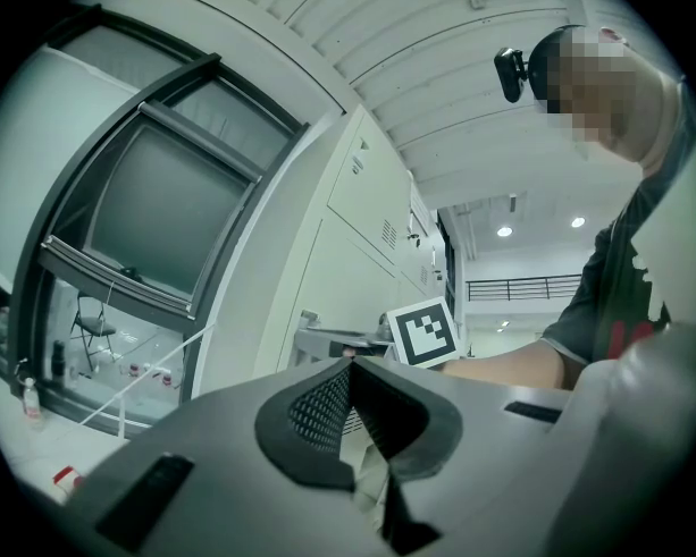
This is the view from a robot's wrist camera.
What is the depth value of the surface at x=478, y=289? Approximately 5.55 m.
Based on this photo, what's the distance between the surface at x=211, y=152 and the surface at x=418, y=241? Approximately 1.11 m.
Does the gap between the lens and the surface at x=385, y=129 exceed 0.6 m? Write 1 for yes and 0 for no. 1
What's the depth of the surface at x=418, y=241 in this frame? Approximately 0.53 m.
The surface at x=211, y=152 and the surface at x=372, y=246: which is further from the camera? The surface at x=211, y=152.
